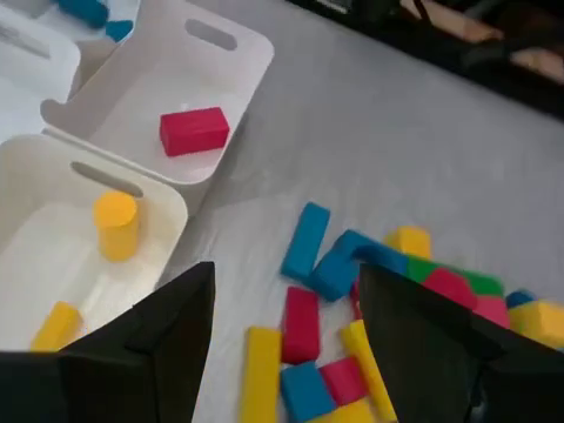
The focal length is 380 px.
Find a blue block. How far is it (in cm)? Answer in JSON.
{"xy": [309, 401], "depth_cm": 27.5}
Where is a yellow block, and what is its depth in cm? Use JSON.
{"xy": [264, 338], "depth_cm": 29.6}
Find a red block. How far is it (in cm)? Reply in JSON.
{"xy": [194, 129], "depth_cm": 35.6}
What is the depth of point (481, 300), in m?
0.31
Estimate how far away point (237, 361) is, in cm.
30.1
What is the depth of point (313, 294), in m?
0.33
